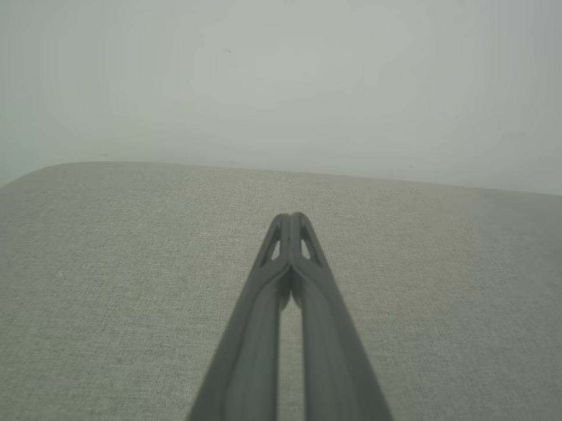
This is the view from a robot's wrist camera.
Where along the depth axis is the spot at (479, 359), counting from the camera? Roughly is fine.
Close to 21cm.
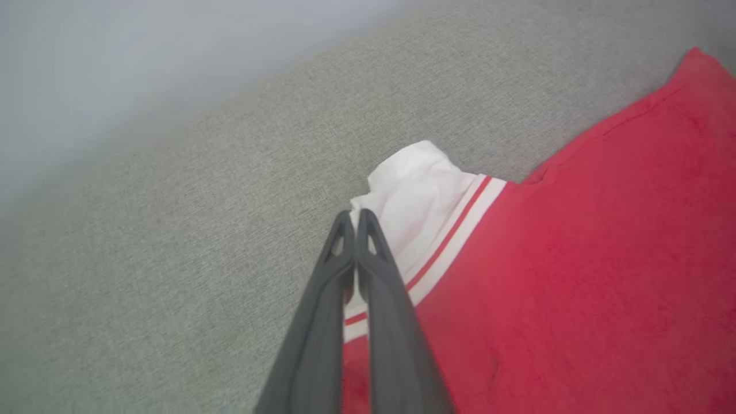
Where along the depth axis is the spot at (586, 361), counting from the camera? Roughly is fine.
Close to 17cm.
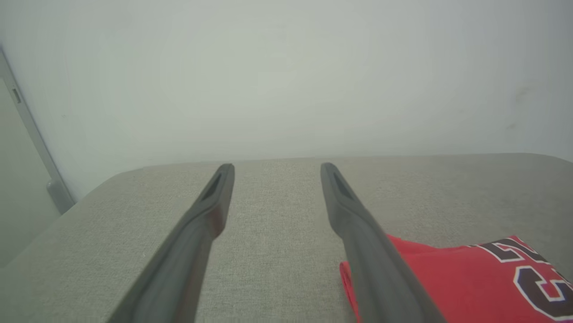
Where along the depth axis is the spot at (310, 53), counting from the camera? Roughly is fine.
Close to 55cm.
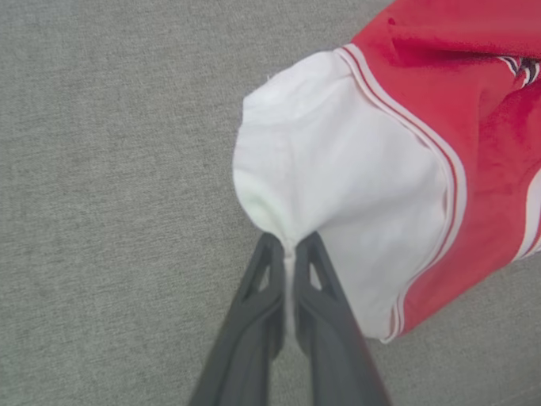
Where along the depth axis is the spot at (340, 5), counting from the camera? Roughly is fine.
Close to 25cm.
